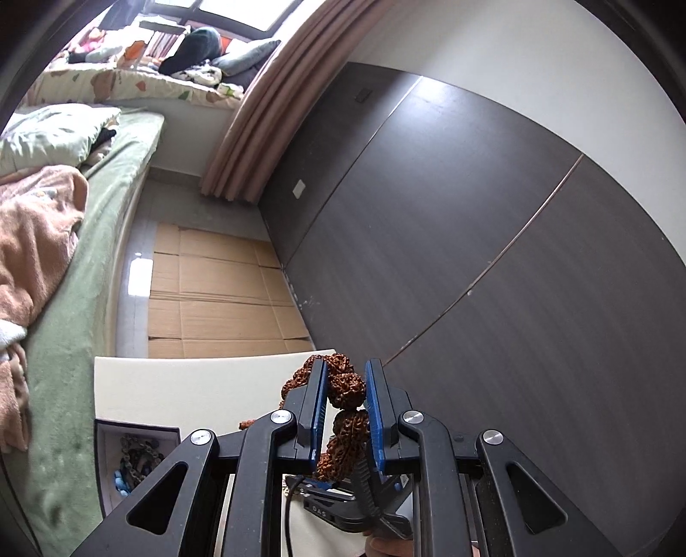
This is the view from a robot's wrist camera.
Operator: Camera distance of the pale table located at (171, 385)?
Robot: About 29.1 centimetres from the camera.
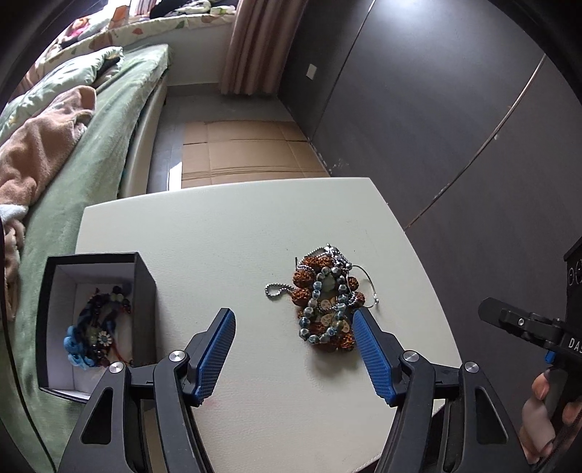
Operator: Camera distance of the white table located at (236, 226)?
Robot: About 24.2 centimetres from the camera.
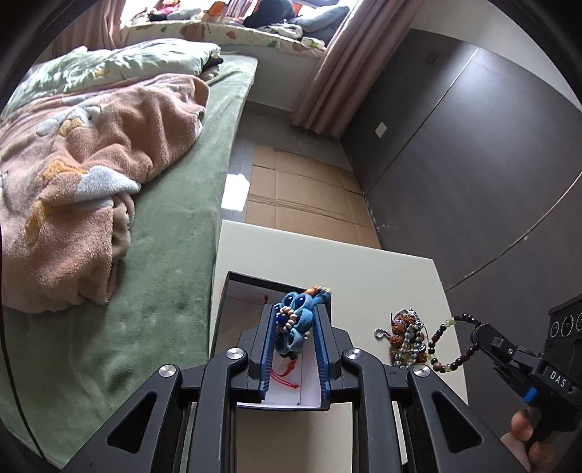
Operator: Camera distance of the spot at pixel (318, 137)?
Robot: About 153.9 centimetres from the camera.
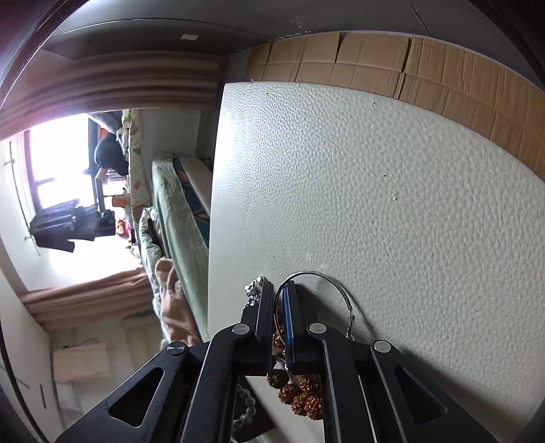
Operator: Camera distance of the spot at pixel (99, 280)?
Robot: About 154.0 centimetres from the camera.
